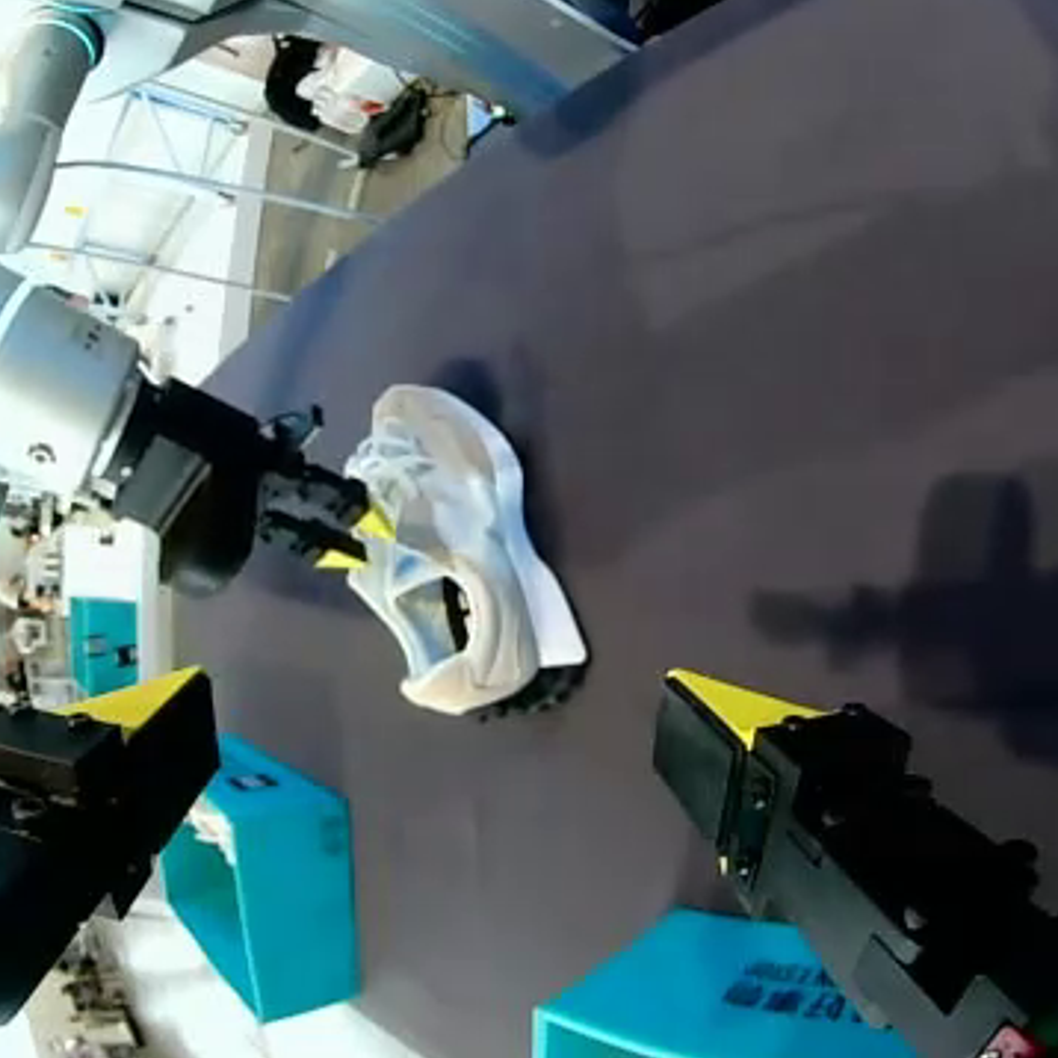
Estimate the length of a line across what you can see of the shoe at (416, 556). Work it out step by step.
Actual span: about 13.2 cm
Opposite edges: (349, 581), (521, 518)
Apparent span = sqrt((521 - 349)^2 + (581 - 518)^2) = 183 px
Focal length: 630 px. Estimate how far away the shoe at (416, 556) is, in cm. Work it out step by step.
Depth = focal length * actual span / apparent span = 630 * 13.2 / 183 = 45.4 cm
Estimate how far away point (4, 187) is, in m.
0.457
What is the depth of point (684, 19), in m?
0.835
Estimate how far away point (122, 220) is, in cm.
360.3
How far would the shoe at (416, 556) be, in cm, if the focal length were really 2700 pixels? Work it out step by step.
Depth = focal length * actual span / apparent span = 2700 * 13.2 / 183 = 194.8 cm
